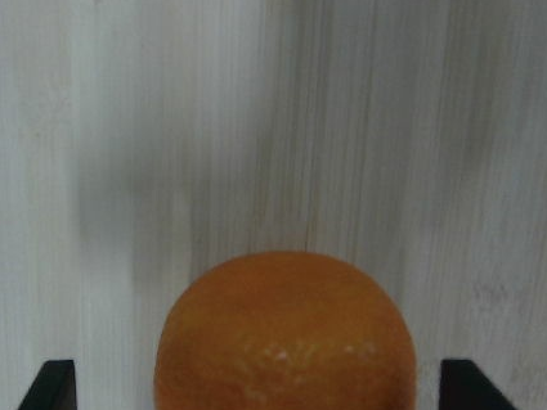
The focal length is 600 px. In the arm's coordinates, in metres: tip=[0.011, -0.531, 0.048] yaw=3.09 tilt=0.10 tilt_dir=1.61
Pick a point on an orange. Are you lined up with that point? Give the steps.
Orange: at (285, 368)
Going straight down, the gripper lands at: (253, 375)
Offset right in the picture ≈ 0.006 m
Offset up in the picture ≈ 0.012 m
Picture right, in the arm's axes = (cos(yaw), sin(yaw)) = (cos(3.09), sin(3.09)) = (-0.999, 0.052)
Picture up, in the arm's axes = (-sin(yaw), cos(yaw)) = (-0.052, -0.999)
Move = offset right × picture right + offset up × picture up = 0.006 × (-0.999, 0.052) + 0.012 × (-0.052, -0.999) = (-0.007, -0.012) m
New position = tip + move = (0.011, -0.531) + (-0.007, -0.012) = (0.004, -0.543) m
Distance to move = √((-0.007)² + (-0.012)²) = 0.014 m
Lined up (within 0.02 m)? 0.014 < 0.02, so yes
